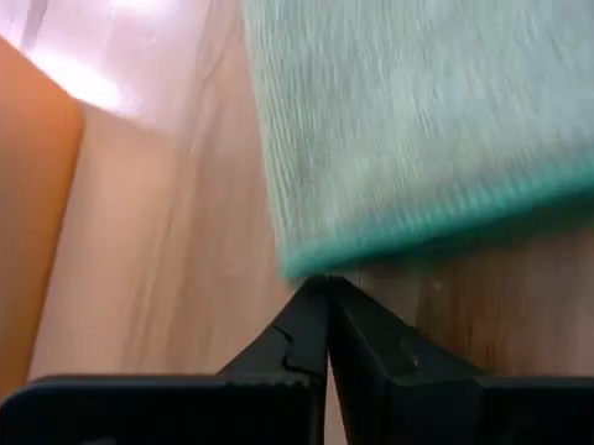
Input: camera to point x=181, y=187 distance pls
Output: 12.7 cm.
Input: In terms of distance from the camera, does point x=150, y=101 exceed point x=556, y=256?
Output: yes
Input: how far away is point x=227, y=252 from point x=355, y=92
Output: That's roughly 6.1 cm.
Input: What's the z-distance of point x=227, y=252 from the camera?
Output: Looks like 11.7 cm.
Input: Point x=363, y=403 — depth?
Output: About 7.2 cm.
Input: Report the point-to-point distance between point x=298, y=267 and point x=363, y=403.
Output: About 4.4 cm, straight-line.
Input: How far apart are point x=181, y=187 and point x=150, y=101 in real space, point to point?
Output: Approximately 3.6 cm.
